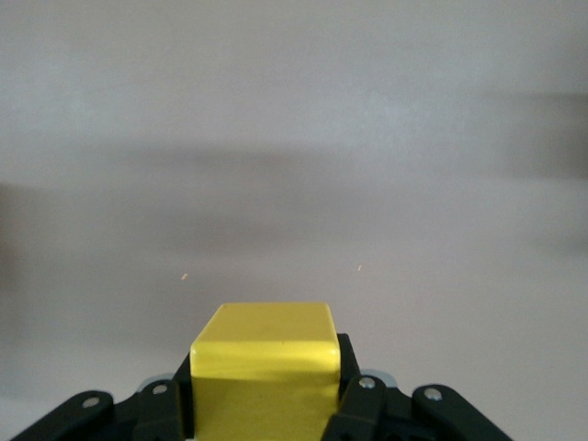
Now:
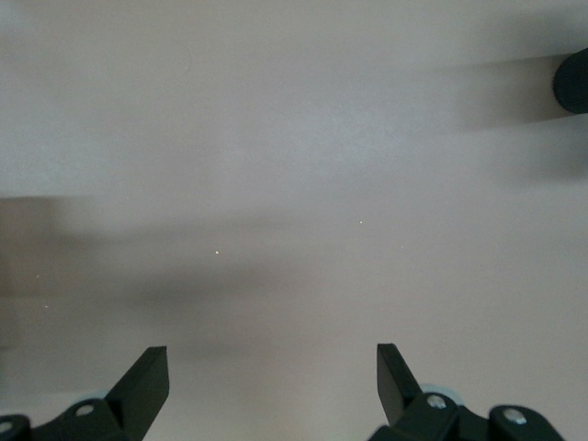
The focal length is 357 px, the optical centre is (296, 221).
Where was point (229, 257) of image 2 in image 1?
[197, 283]
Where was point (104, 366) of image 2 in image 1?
[48, 376]
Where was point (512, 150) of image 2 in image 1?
[563, 209]
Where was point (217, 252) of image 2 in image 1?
[184, 275]
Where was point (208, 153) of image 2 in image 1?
[184, 159]
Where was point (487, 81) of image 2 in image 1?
[551, 118]
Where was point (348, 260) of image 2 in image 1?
[337, 308]
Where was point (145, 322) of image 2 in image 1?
[96, 338]
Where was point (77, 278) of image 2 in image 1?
[22, 279]
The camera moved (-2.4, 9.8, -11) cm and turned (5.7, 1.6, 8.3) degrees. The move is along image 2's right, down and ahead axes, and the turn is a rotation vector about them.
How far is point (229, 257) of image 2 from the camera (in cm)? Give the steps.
Same point in image 1: (197, 283)
Lens distortion: small
With the camera's turn undone = (197, 283) rotated by (-5.7, -1.6, -8.3) degrees = (197, 336)
Shift in y = 336 − 257 = 79 px
Pixels from centre = 336 − 221 = 115 px
Depth = (focal length × move down − pixels from centre × move ahead) / shift = (357 × 9.8 − 115 × (-11)) / 79 = (3498.6 − (-1265)) / 79 = 4763.6 / 79 = 60.3 cm
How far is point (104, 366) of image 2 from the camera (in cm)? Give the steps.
Same point in image 1: (48, 376)
Lens distortion: small
With the camera's turn undone = (48, 376) rotated by (-5.7, -1.6, -8.3) degrees = (48, 462)
Shift in y = 462 − 366 = 96 px
Pixels from centre = 462 − 221 = 241 px
Depth = (focal length × move down − pixels from centre × move ahead) / shift = (357 × 9.8 − 241 × (-11)) / 96 = (3498.6 − (-2651)) / 96 = 6149.6 / 96 = 64.1 cm
